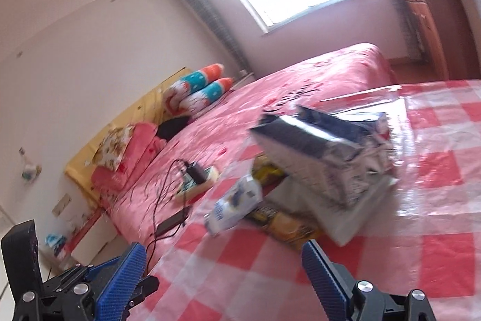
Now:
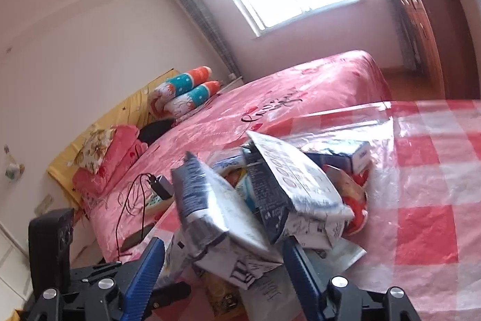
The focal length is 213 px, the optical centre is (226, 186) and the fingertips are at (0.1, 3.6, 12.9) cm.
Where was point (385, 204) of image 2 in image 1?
[404, 154]
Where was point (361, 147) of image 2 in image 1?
[382, 116]
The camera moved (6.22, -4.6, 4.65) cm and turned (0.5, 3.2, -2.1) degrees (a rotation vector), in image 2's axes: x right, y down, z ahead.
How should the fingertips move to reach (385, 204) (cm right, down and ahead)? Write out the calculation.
Match in image 1: (404, 154)
Lens distortion: too large to triangulate
Depth by eye ~ 15.0 cm
Right of the camera ~ 14.2 cm
Down from the camera ~ 1.7 cm
Offset = (right, down, depth) - fingertips = (14.2, 1.7, 15.0) - (0.1, 3.6, 12.9) = (14.1, -1.9, 2.1) cm
Between the fingers? no
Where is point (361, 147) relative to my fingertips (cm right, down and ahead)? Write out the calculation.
Match in image 1: (382, 116)
Lens distortion: too large to triangulate
Depth by eye ~ 18.6 cm
Right of the camera ~ 14.1 cm
Down from the camera ~ -4.0 cm
Offset = (right, down, depth) - fingertips = (14.1, -4.0, 18.6) - (0.1, 3.6, 12.9) = (14.0, -7.6, 5.7) cm
Between the fingers? no
